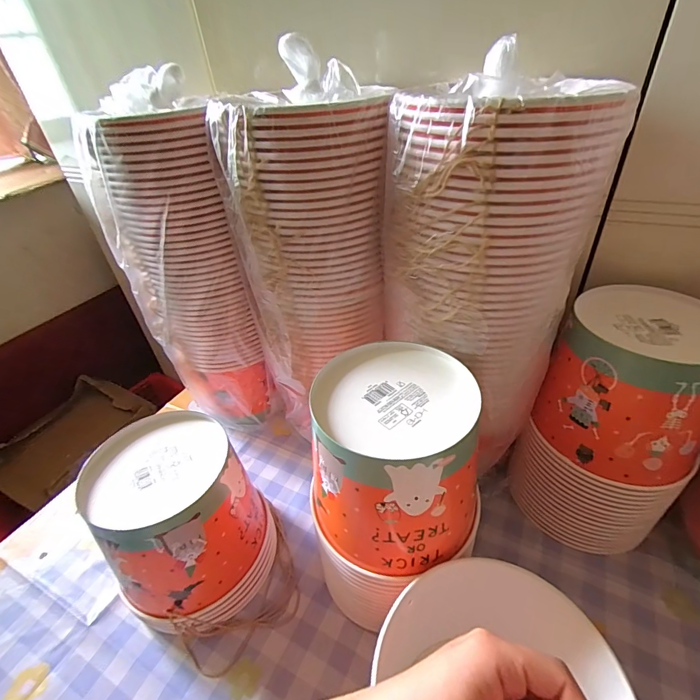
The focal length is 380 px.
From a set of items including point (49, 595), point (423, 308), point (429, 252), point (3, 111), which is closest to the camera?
point (429, 252)

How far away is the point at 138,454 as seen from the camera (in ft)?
1.224

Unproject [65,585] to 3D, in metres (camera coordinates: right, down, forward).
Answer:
(-0.324, 0.268, 0.438)

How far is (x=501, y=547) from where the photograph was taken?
444 millimetres

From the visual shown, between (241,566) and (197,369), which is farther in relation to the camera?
(197,369)

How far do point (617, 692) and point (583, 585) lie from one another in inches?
7.56

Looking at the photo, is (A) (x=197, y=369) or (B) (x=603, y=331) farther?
(A) (x=197, y=369)

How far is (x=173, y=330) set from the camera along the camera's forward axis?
490 millimetres

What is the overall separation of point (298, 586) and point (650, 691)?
0.340 meters

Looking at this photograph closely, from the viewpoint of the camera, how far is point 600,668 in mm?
250

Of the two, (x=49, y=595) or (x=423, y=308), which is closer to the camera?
(x=423, y=308)

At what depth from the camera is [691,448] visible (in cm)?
33.5

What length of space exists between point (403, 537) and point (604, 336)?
247 mm

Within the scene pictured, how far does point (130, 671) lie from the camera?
37.2cm

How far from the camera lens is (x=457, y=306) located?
31.5 centimetres

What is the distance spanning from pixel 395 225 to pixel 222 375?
341 mm

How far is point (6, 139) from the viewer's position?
126.9 centimetres

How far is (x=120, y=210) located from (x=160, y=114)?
11.4 cm

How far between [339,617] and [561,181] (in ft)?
1.443

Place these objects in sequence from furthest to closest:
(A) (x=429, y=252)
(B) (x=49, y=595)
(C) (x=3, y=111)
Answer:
(C) (x=3, y=111) → (B) (x=49, y=595) → (A) (x=429, y=252)

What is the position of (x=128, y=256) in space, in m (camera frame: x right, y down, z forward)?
(-0.257, -0.108, 0.445)

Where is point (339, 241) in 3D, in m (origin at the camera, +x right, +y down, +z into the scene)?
(-0.009, -0.098, 0.345)

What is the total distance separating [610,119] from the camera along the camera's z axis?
238mm
